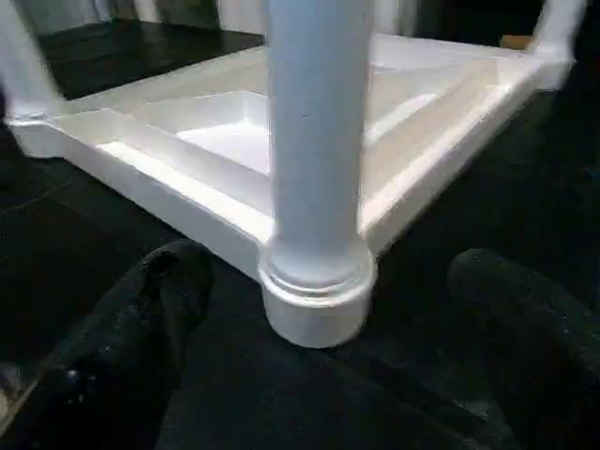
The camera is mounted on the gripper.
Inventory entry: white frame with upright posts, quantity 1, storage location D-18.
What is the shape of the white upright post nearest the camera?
The post is cylindrical.
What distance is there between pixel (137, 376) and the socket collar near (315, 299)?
I get 11cm.
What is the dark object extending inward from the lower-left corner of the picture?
It is one of the fingers of the gripper.
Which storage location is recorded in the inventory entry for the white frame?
Location D-18
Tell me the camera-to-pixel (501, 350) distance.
8cm.
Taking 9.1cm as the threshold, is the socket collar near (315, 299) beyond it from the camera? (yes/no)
yes
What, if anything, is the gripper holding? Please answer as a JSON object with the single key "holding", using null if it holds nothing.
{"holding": null}
